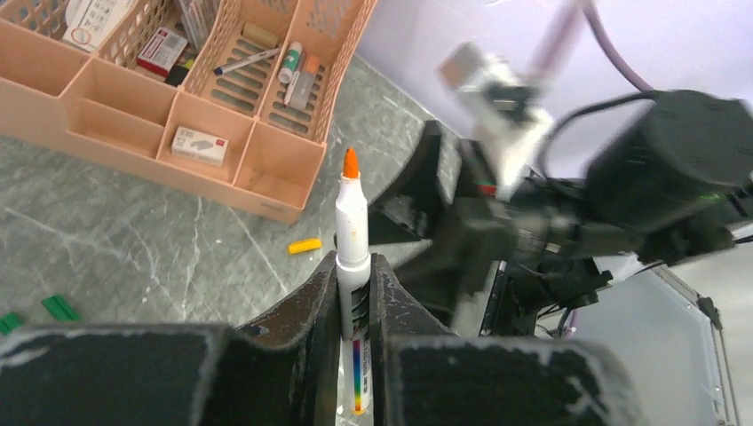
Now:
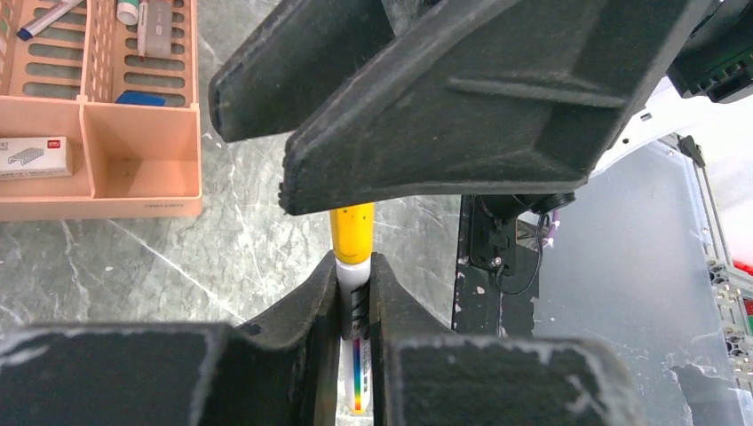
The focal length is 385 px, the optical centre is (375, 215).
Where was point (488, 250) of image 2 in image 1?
[509, 330]
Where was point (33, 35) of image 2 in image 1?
[222, 73]
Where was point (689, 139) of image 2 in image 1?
[708, 301]
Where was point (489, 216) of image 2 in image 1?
[515, 303]
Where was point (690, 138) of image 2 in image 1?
[709, 299]
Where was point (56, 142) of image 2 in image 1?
[222, 142]
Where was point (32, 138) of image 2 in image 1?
[208, 135]
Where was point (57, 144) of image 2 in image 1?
[222, 143]
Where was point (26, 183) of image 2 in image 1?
[192, 162]
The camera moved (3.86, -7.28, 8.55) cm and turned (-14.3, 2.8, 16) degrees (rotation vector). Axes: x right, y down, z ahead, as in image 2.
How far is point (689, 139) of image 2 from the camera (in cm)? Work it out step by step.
Same point in image 1: (708, 301)
Lens distortion: small
Without the rotation = (708, 301) rotated by (14.3, -2.8, -16) degrees = (675, 115)
Disparity in y = 115 - 139 = -24 px
Pixels from centre = 115 - 215 = -100 px
Depth = (focal length * move down - pixels from centre * move ahead) / disparity = (385 * (-7.28) - (-100) * 8.55) / (-24) = (-2802.8 - (-855)) / (-24) = -1947.8 / (-24) = 81.2 cm
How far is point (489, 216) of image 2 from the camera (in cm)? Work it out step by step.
Same point in image 1: (515, 303)
Lens distortion: small
Without the rotation = (515, 303) rotated by (14.3, -2.8, -16) degrees = (498, 168)
Disparity in y = 168 - 216 = -48 px
Pixels from centre = 168 - 215 = -47 px
Depth = (focal length * move down - pixels from centre * move ahead) / disparity = (385 * (-7.28) - (-47) * 8.55) / (-48) = (-2802.8 - (-401.85)) / (-48) = -2400.95 / (-48) = 50.0 cm
